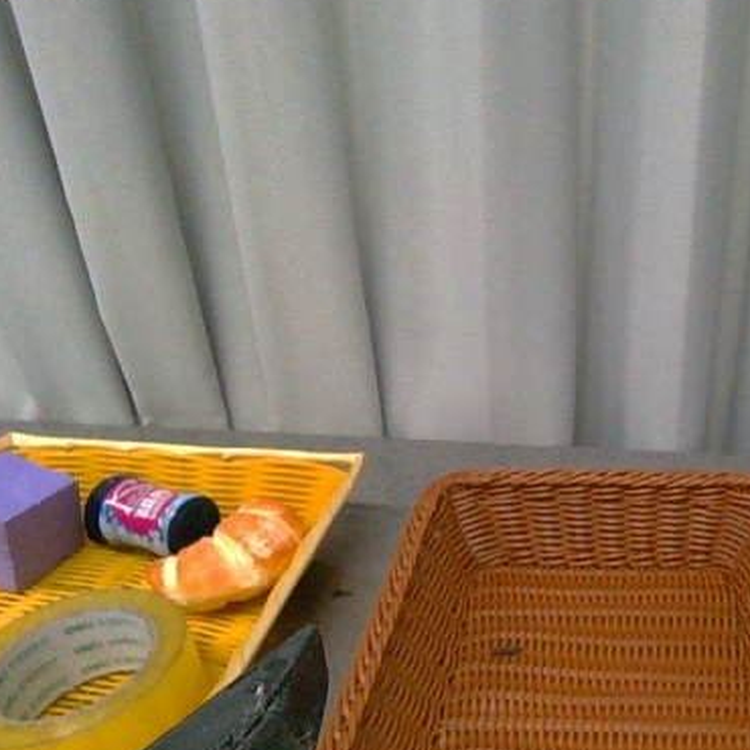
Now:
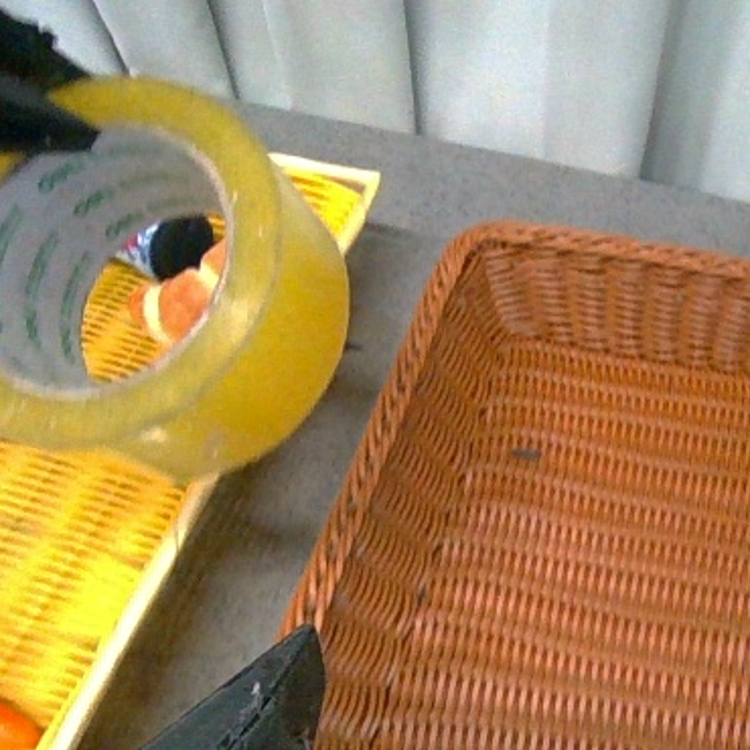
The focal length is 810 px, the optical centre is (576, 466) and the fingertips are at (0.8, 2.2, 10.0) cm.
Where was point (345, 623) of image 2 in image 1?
out of view
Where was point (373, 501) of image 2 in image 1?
[377, 684]
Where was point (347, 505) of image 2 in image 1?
[355, 685]
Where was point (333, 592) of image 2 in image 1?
out of view
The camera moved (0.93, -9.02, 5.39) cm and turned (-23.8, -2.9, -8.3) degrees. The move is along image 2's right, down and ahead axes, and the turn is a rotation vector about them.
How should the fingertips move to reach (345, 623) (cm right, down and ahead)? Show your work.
In image 1: out of view, so can't triangulate
Depth by eye ≈ 32.8 cm
Right of the camera = (x − centre x) × depth ÷ focal length = (345 − 576) × 32.8 ÷ 810 = -9.4 cm
Down from the camera = (y − centre y) × depth ÷ focal length = (623 − 466) × 32.8 ÷ 810 = 6.4 cm
Offset = (right, down, depth) − fingertips = (-9.4, 6.4, 32.8) − (0.8, 2.2, 10.0) = (-10.2, 4.2, 22.8) cm
Between the fingers? no
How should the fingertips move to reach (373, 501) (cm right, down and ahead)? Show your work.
In image 1: (377, 684)
Lens distortion: small
With the camera's turn undone = (377, 684) rotated by (23.8, 2.9, 8.3) degrees = (419, 315)
Disparity in y = 315 − 501 = -186 px
Pixels from centre = 315 − 466 = -151 px
Depth = (focal length × move down − pixels from centre × move ahead) ÷ disparity = (810 × (-9.02) − (-151) × 5.39) ÷ (-186) = (-7306.2 − (-813.89)) ÷ (-186) = -6492.31 ÷ (-186) = 34.9 cm
Right of the camera = (x − centre x) × depth ÷ focal length = (373 − 576) × 34.9 ÷ 810 = -8.7 cm
Down from the camera = (y − centre y) × depth ÷ focal length = (501 − 466) × 34.9 ÷ 810 = 1.5 cm
Offset = (right, down, depth) − fingertips = (-8.7, 1.5, 34.9) − (0.8, 2.2, 10.0) = (-9.5, -0.7, 24.9) cm
Between the fingers? no
